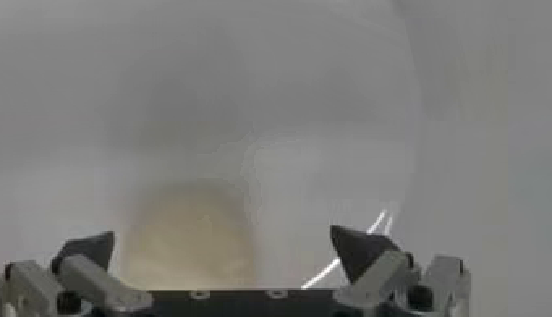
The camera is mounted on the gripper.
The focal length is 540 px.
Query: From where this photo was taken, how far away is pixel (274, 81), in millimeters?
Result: It's roughly 350 mm from the lens.
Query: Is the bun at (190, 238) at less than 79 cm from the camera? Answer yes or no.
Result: yes
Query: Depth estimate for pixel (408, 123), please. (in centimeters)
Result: 37.8 cm, roughly.
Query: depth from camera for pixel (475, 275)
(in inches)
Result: The depth is 16.7 in.
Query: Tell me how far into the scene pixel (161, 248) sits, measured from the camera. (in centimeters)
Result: I'd say 33.5 cm.
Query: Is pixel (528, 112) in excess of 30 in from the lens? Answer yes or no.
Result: no
